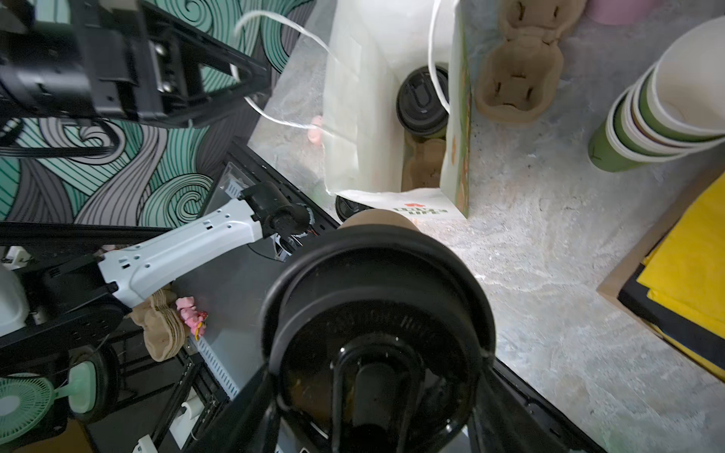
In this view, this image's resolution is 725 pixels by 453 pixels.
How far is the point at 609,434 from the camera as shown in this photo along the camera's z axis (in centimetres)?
35.6

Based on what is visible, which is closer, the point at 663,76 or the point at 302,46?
the point at 663,76

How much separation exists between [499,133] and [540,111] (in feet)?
0.26

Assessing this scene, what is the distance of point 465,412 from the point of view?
77 millimetres

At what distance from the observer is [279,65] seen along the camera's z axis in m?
0.67

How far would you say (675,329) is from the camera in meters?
0.32

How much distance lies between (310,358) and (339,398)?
0.042ft

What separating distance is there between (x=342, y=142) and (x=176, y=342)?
27.33 inches

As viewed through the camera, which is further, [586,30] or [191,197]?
[191,197]

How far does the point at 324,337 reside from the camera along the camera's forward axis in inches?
2.87

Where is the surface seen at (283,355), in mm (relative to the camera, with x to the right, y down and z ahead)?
(-26, 36, 73)

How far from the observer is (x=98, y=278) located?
320mm

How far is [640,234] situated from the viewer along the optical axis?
1.170 ft

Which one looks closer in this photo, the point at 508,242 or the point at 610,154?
the point at 610,154

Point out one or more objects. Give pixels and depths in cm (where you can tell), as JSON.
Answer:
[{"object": "lid", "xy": [376, 314]}, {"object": "cardboard carrier", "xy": [518, 70], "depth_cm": 39.9}]

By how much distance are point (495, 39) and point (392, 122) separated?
0.781 feet

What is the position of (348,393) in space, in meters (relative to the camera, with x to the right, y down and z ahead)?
(-0.007, 0.046, 0.073)

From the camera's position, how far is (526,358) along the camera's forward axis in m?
0.40
